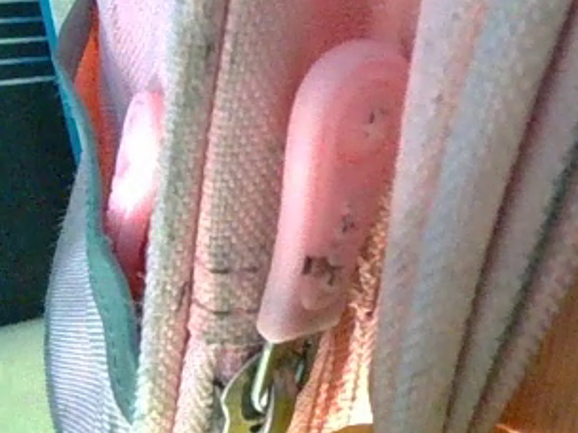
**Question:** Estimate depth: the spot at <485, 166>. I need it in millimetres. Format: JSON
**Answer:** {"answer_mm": 61}

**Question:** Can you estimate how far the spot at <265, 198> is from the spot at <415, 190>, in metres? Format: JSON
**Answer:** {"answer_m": 0.02}

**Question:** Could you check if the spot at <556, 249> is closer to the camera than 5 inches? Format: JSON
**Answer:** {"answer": true}

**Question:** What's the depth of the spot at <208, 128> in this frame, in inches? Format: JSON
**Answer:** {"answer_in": 3}

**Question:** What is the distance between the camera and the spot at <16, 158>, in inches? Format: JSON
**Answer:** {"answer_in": 27}

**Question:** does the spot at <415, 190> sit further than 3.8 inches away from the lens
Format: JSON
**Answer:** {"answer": false}

